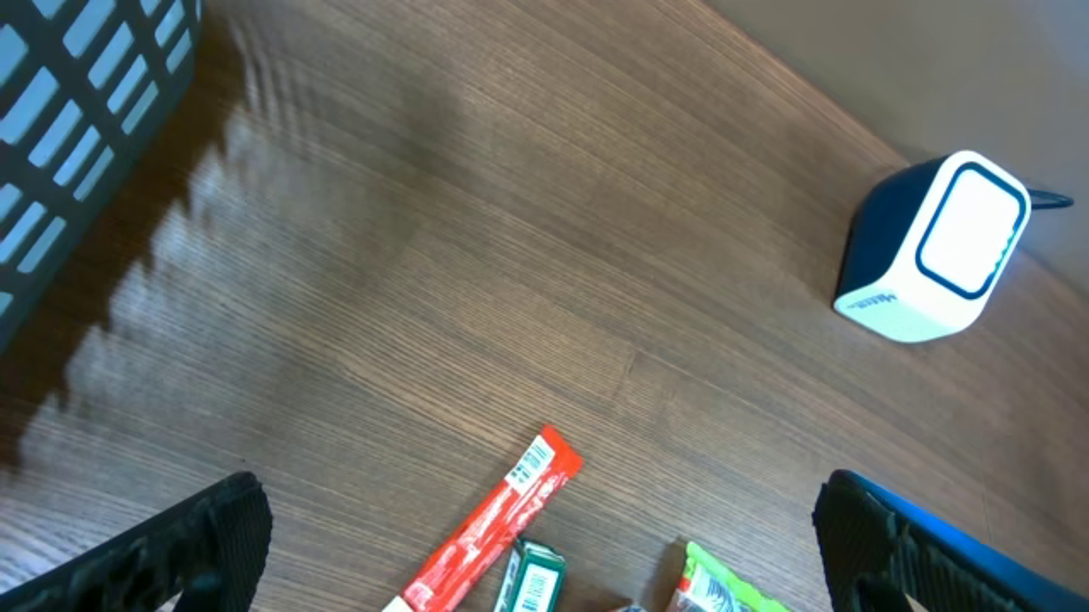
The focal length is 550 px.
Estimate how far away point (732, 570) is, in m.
0.369
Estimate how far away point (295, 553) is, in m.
0.287
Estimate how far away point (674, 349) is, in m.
0.381
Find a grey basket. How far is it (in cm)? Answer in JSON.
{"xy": [96, 53], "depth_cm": 19.9}
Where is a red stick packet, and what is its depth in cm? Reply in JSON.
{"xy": [455, 566], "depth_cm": 30.5}
